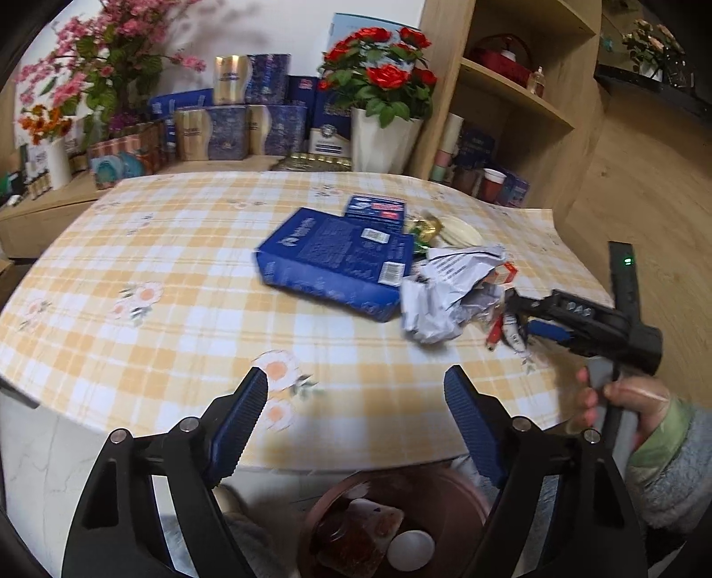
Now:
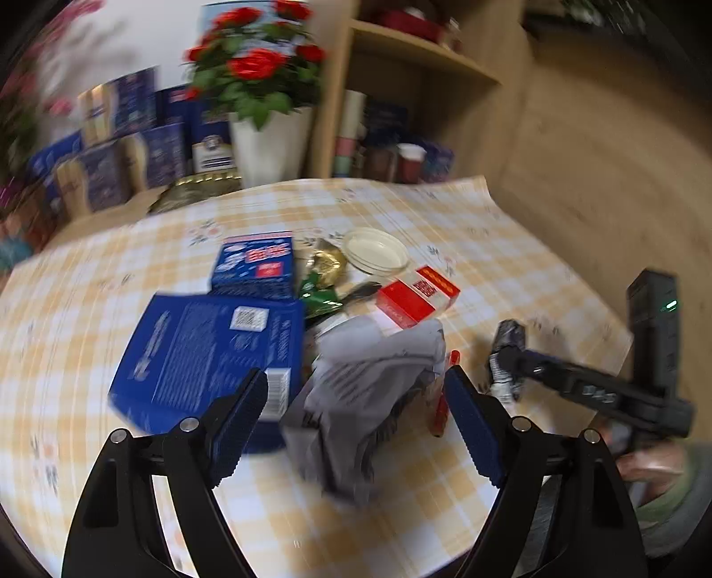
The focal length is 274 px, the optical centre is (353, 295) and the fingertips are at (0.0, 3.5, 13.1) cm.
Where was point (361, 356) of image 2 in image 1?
[458, 251]
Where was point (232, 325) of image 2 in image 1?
[363, 235]
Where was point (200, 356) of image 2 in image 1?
[340, 244]
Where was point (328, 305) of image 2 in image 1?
[425, 249]
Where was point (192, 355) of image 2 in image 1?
[333, 243]
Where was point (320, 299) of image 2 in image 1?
[420, 245]
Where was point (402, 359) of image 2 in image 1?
[483, 254]
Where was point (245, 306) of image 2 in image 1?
[372, 228]
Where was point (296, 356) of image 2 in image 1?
[408, 260]
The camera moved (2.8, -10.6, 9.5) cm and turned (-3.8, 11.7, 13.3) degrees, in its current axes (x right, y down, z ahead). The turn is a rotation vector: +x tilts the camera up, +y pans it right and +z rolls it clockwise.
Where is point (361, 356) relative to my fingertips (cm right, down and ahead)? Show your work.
In image 1: (458, 251)
Lens distortion: small
With the camera's turn undone = (458, 251) rotated by (3.8, -11.7, -13.3) degrees = (385, 219)
Disparity in y = 219 - 356 = -137 px
Pixels from centre = 219 - 295 = -76 px
Depth = (focal length * move down - pixels from centre * move ahead) / disparity = (274 * (-10.6) - (-76) * 9.5) / (-137) = (-2904.4 - (-722)) / (-137) = -2182.4 / (-137) = 15.9 cm
Right of the camera = (x - centre x) * depth / focal length = (361 - 353) * 15.9 / 274 = 0.5 cm
Down from the camera = (y - centre y) * depth / focal length = (356 - 295) * 15.9 / 274 = 3.5 cm
Offset = (right, down, depth) - fingertips = (0.5, 3.5, 15.9) - (0.0, 3.5, 13.1) = (0.5, 0.0, 2.8) cm
Between the fingers? no
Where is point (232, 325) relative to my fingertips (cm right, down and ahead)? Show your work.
In image 1: (363, 235)
Lens distortion: small
With the camera's turn undone = (363, 235) rotated by (3.8, -11.7, -13.3) degrees = (290, 220)
Disparity in y = 220 - 325 = -105 px
Pixels from centre = 220 - 295 = -75 px
Depth = (focal length * move down - pixels from centre * move ahead) / disparity = (274 * (-10.6) - (-75) * 9.5) / (-105) = (-2904.4 - (-712.5)) / (-105) = -2191.9 / (-105) = 20.9 cm
Right of the camera ~ -10.0 cm
Down from the camera ~ 2.4 cm
Offset = (right, down, depth) - fingertips = (-10.0, 2.4, 20.9) - (0.0, 3.5, 13.1) = (-10.0, -1.1, 7.8) cm
Between the fingers? no
